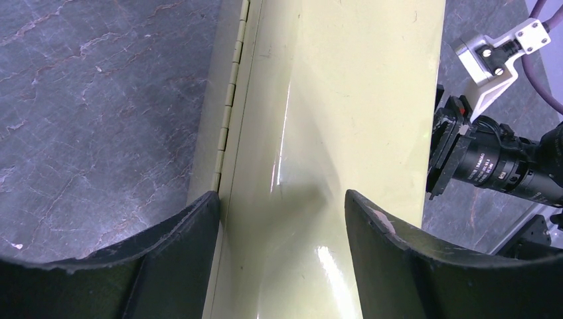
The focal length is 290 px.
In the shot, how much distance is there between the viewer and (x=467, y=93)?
25.5 cm

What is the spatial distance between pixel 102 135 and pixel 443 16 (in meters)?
0.320

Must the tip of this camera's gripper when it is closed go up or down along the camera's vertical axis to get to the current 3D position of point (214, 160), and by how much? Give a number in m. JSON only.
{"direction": "up", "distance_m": 0.019}

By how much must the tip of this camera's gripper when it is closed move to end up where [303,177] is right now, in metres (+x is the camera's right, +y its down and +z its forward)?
(0.011, -0.010, 0.001)

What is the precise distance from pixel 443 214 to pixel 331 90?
404 millimetres

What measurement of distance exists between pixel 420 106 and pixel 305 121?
0.105m

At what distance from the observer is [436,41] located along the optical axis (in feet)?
0.695

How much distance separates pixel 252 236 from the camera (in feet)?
0.452

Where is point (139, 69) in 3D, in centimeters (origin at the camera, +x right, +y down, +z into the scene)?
(-15.2, -9.4, 29.6)

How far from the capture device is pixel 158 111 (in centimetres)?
30.3

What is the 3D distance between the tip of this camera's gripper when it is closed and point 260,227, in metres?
0.020

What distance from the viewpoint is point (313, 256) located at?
154 millimetres

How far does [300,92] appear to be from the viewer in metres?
0.149

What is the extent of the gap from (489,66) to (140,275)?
277 millimetres

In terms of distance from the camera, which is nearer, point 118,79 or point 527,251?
point 118,79

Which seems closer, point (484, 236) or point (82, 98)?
point (82, 98)

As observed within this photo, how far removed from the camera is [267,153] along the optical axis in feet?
0.462

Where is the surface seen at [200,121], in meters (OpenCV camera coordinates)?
(-0.094, -0.043, 0.313)

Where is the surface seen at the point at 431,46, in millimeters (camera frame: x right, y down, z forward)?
(107, -84, 209)

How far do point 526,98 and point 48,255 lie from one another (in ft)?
2.569

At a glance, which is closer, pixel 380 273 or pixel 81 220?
pixel 380 273

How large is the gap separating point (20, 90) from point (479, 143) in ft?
1.376

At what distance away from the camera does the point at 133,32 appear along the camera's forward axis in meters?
0.294

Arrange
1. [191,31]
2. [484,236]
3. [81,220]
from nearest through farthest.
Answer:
[81,220]
[191,31]
[484,236]

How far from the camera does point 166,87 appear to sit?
30.6 cm

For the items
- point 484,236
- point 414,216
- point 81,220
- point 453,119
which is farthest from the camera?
point 484,236

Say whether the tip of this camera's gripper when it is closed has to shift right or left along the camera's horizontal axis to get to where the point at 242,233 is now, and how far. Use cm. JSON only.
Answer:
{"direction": "left", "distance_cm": 1.9}
